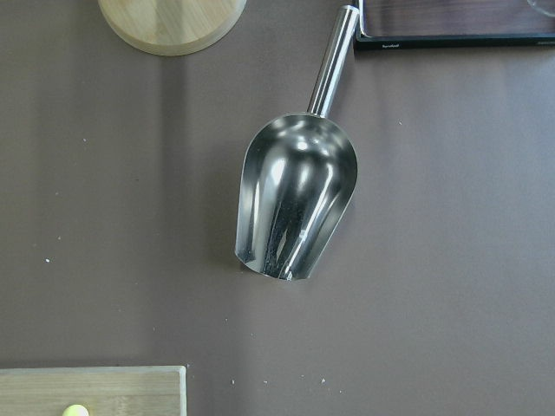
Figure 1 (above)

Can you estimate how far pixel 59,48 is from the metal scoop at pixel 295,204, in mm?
281 millimeters

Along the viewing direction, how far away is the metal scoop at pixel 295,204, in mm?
349 millimeters

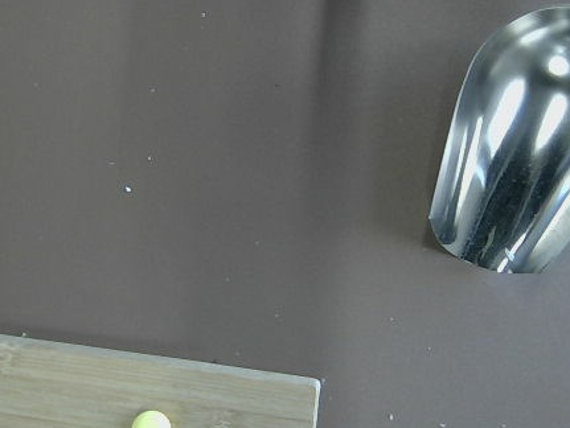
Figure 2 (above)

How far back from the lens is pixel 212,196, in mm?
374 millimeters

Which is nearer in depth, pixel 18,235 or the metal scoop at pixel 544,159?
the metal scoop at pixel 544,159

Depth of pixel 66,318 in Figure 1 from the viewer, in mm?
371 millimeters

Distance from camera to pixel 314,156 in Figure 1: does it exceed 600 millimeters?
nope

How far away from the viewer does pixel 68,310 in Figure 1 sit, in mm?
371 millimeters

